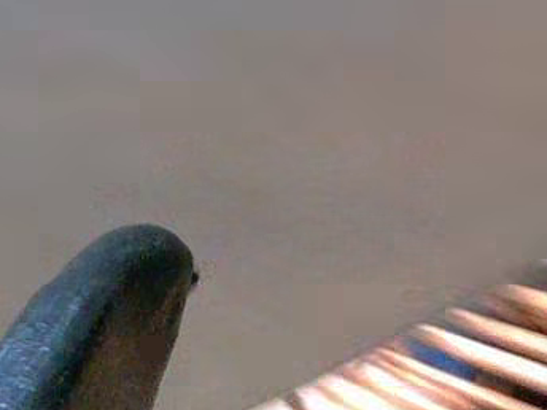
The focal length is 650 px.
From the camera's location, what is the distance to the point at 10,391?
0.203 feet

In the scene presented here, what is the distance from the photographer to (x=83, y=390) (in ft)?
0.223

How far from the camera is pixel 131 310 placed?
80 mm

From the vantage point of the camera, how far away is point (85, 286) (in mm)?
75

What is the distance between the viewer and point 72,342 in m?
0.068

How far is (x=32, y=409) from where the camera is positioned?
0.201 ft
